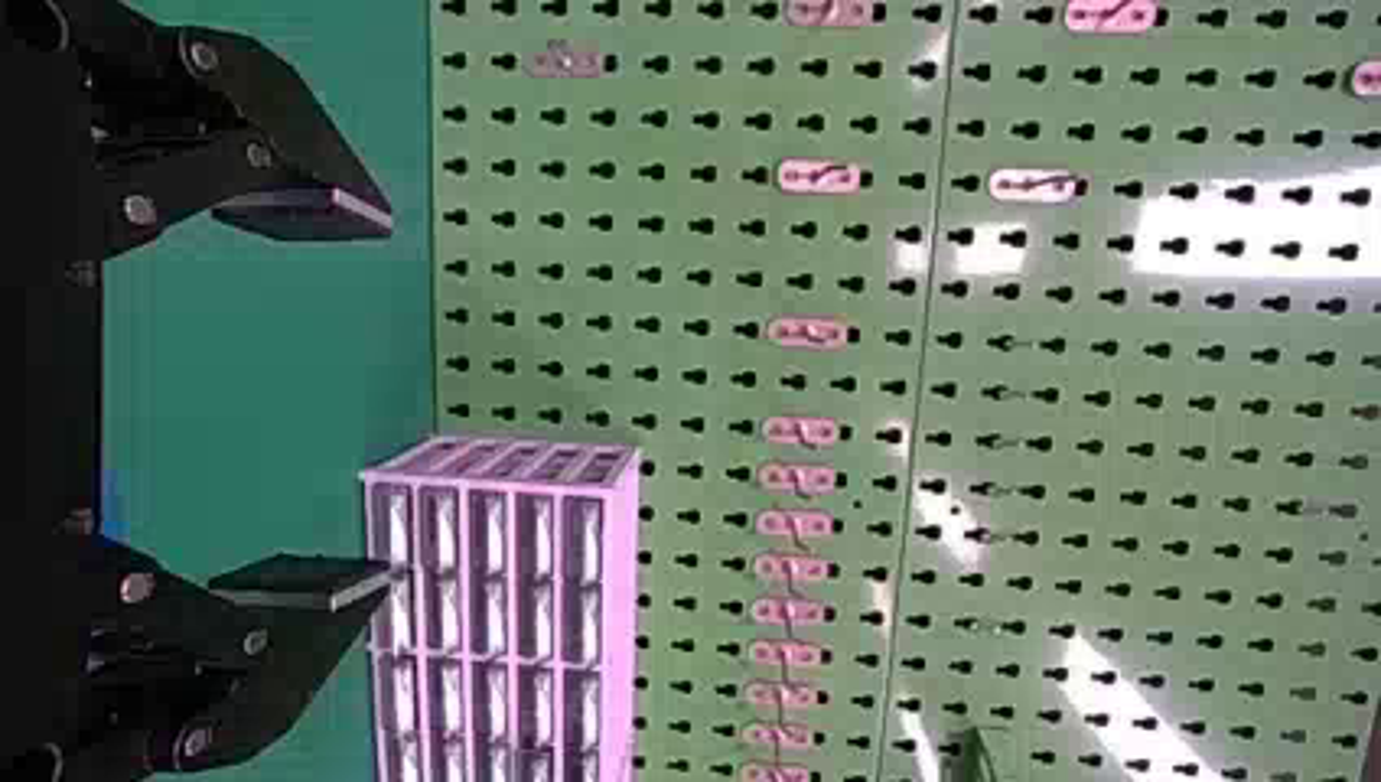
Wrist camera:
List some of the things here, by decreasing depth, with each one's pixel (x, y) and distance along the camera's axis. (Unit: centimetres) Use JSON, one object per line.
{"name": "pink pegboard hook", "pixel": [796, 738], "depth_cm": 77.4}
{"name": "pink pegboard hook", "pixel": [757, 692], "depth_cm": 76.9}
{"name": "pink pegboard hook", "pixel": [773, 653], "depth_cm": 75.9}
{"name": "pink pegboard hook", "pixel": [770, 610], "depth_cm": 75.2}
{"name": "pink pegboard hook", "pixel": [806, 568], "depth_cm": 74.0}
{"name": "pink pegboard hook", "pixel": [796, 526], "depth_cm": 73.2}
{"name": "pink pegboard hook", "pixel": [773, 477], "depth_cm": 72.8}
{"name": "pink pegboard hook", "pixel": [793, 431], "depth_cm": 71.8}
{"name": "pink pegboard hook", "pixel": [819, 333], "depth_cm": 69.7}
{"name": "green pegboard", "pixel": [1069, 353], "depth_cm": 68.1}
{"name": "pink pegboard hook", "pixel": [558, 60], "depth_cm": 67.3}
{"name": "pink pegboard hook", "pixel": [799, 177], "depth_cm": 67.1}
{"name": "pink pegboard hook", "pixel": [1050, 187], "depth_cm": 65.6}
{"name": "pink drawer organizer", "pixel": [503, 646], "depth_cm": 61.2}

